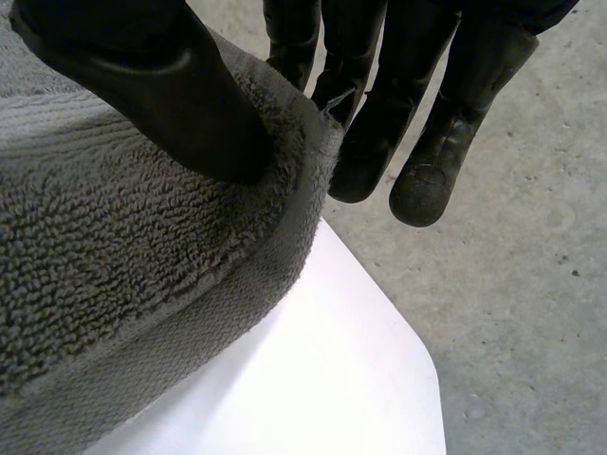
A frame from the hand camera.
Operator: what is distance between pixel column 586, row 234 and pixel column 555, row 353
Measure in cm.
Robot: About 16.2cm apart.
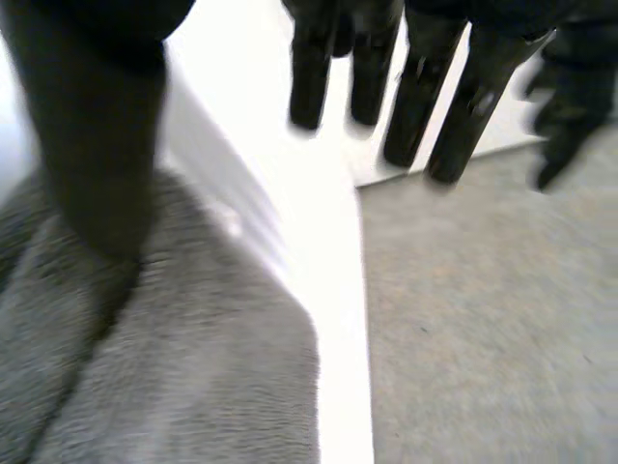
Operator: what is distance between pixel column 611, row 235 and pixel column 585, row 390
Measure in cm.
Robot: About 26.0cm apart.
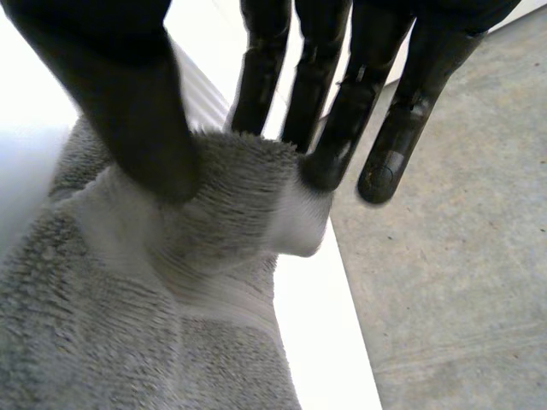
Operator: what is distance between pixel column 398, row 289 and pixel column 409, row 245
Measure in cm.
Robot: About 8.2cm apart.
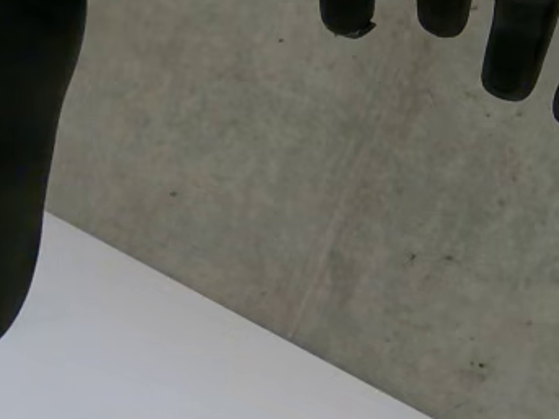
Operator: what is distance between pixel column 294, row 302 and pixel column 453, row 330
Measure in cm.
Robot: About 18.8cm apart.
